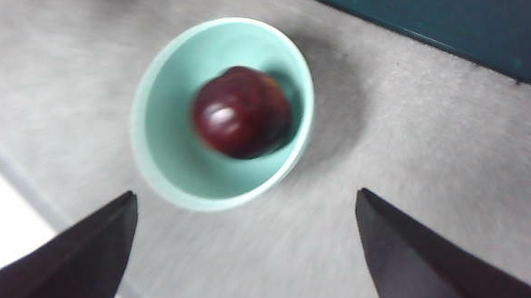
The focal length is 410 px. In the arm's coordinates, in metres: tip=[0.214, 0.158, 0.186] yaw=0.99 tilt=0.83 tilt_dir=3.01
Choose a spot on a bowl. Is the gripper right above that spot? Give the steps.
Bowl: at (195, 178)
Spot straight below the gripper: (352, 231)
Gap right in the image ≈ -0.089 m
Gap up in the image ≈ 0.031 m
Image right, in the arm's axes = (cos(yaw), sin(yaw)) = (cos(0.99), sin(0.99)) = (0.549, 0.836)
Image up, in the arm's axes = (-sin(yaw), cos(yaw)) = (-0.836, 0.549)
Move = gap right × image right + gap up × image up = -0.089 × (0.549, 0.836) + 0.031 × (-0.836, 0.549) = (-0.075, -0.057) m
Goal = tip + move = (0.214, 0.158) + (-0.075, -0.057) = (0.139, 0.101) m
Distance to move = √((-0.075)² + (-0.057)²) = 0.094 m
Lined up (within 0.02 m)? 0.094 ≥ 0.02, so no
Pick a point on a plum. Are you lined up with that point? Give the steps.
Plum: at (240, 109)
Spot straight below the gripper: (352, 231)
Gap right in the image ≈ -0.047 m
Gap up in the image ≈ 0.065 m
Image right, in the arm's axes = (cos(yaw), sin(yaw)) = (cos(0.99), sin(0.99)) = (0.549, 0.836)
Image up, in the arm's axes = (-sin(yaw), cos(yaw)) = (-0.836, 0.549)
Move = gap right × image right + gap up × image up = -0.047 × (0.549, 0.836) + 0.065 × (-0.836, 0.549) = (-0.080, -0.004) m
Goal = tip + move = (0.214, 0.158) + (-0.080, -0.004) = (0.134, 0.154) m
Distance to move = √((-0.080)² + (-0.004)²) = 0.080 m
Lined up (within 0.02 m)? 0.080 ≥ 0.02, so no
